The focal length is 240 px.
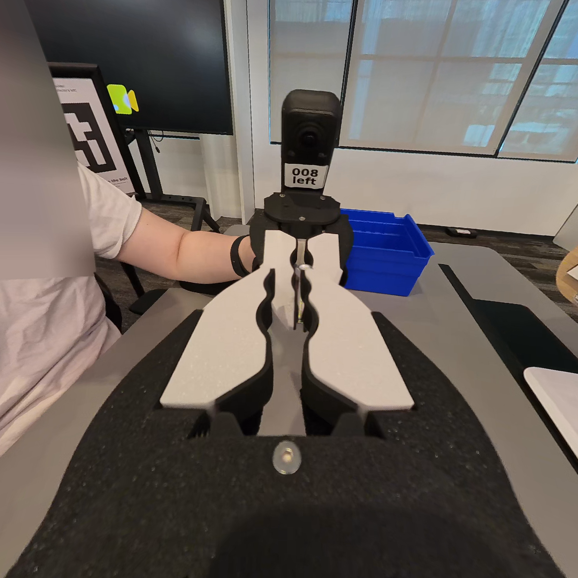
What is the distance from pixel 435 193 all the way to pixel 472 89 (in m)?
0.87

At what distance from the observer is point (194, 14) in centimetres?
116.1

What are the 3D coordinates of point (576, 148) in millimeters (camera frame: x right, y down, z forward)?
(2680, -1310, 2257)

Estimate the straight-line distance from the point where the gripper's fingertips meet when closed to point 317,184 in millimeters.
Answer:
136

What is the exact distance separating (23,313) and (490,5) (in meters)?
3.31

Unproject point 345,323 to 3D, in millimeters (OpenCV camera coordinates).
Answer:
(21, 13, 89)

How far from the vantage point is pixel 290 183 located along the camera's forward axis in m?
0.24

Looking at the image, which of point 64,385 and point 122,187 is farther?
point 122,187

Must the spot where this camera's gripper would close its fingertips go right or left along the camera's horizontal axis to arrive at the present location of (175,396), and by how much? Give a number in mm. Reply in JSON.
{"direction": "left", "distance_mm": 29}

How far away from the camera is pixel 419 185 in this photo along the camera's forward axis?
8.468ft

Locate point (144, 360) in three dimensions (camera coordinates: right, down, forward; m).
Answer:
(-0.044, 0.022, 0.073)

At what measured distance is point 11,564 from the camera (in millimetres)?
187

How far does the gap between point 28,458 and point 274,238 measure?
32.9 centimetres

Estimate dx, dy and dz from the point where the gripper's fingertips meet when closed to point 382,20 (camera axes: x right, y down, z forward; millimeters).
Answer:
(769, -2200, 1856)

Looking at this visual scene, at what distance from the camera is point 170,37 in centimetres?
121.6

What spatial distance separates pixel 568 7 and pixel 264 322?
11.355ft

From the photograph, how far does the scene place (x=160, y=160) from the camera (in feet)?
9.22

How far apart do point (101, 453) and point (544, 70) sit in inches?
136.70

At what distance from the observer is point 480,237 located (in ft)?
8.89

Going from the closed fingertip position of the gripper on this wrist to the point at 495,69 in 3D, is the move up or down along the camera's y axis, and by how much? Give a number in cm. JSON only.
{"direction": "up", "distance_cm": 185.5}

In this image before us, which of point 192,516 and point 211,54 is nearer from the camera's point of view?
point 192,516

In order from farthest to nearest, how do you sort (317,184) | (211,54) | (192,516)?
(211,54) > (317,184) > (192,516)

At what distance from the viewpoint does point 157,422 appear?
0.06 m

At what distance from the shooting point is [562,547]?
0.20m

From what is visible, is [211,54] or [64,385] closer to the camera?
[64,385]

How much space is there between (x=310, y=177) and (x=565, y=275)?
336 millimetres

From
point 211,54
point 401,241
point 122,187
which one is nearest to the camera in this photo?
point 401,241
